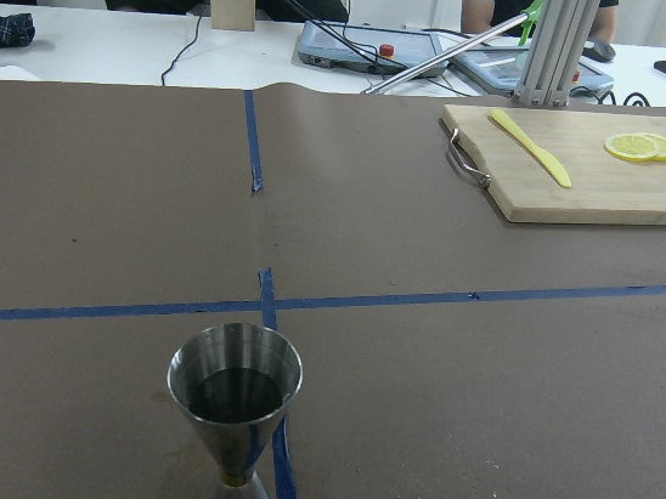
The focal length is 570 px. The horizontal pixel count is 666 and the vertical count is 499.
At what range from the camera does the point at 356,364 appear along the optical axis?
367 mm

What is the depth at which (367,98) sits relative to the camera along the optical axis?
0.732 metres

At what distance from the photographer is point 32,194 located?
48.6cm

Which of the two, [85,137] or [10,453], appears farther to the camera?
[85,137]

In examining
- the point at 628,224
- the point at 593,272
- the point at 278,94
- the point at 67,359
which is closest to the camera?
the point at 67,359

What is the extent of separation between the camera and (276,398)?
225mm

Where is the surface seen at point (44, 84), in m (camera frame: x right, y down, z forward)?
(-0.337, -0.193, 0.669)

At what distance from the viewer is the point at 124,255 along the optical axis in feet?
1.421

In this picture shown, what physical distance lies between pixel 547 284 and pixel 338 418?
8.69 inches

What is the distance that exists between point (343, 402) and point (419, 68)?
847 millimetres

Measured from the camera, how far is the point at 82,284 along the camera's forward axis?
1.323 ft

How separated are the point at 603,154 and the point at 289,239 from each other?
386 mm

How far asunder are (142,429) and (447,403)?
179 mm

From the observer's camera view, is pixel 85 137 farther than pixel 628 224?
Yes

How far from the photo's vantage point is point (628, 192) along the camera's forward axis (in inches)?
22.02

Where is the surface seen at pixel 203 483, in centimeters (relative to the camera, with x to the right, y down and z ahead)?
(-6.6, 12.1, 29.3)

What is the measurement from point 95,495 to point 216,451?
0.112m

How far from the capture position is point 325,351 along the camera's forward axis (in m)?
0.373

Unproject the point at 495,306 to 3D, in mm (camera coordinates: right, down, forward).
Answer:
(123, 43, 426)

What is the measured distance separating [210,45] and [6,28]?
35.5 centimetres

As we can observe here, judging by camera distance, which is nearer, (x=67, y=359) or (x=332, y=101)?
(x=67, y=359)

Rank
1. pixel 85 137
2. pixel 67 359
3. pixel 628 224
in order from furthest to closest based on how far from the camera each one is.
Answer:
pixel 85 137
pixel 628 224
pixel 67 359

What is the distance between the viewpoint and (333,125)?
2.154 ft
